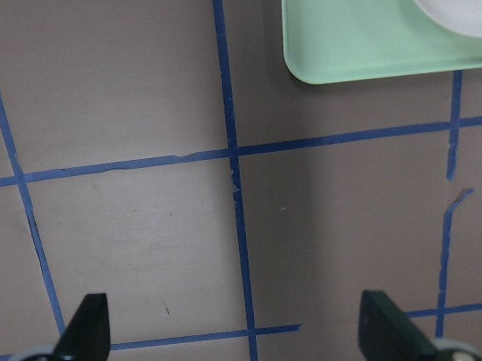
The tray at [345, 34] lies ahead of the gripper tips, along the gripper axis, by 29.2 centimeters.
The lateral shift required before the jaws line up with the tray at [345, 34] is 12.2 centimeters right.
